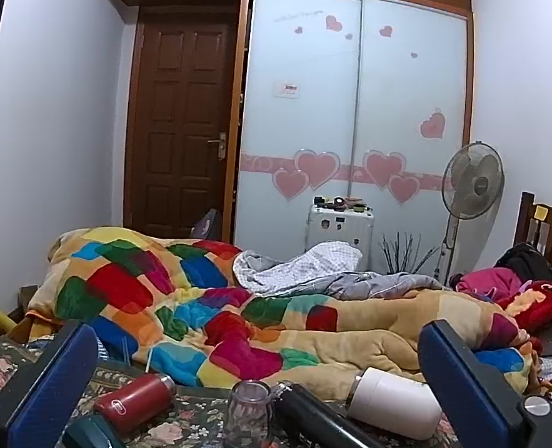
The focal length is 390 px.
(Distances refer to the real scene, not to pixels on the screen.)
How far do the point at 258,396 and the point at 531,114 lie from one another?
76.47 inches

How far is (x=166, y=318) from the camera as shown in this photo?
951 millimetres

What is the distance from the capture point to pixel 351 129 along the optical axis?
231.9cm

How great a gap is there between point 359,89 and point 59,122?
6.033 feet

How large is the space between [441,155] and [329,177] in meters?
0.781

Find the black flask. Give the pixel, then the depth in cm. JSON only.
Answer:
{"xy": [336, 437], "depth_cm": 42.8}

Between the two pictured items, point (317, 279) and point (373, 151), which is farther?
point (373, 151)

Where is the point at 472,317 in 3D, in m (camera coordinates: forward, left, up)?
(0.858, -0.496, -0.235)

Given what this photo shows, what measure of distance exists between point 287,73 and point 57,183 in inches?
61.19

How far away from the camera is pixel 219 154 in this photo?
9.539 ft

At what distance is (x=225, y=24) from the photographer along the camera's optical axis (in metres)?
2.708

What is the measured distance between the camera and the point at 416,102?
2285mm

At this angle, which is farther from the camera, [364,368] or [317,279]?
[317,279]

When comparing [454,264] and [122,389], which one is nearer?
[122,389]

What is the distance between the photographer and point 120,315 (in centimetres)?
83.1

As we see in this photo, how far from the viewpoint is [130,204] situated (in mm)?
2986

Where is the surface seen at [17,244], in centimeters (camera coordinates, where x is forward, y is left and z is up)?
(162.4, 129.8, -11.2)

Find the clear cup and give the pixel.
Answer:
(248, 415)

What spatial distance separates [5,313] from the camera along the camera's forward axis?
1.491 metres
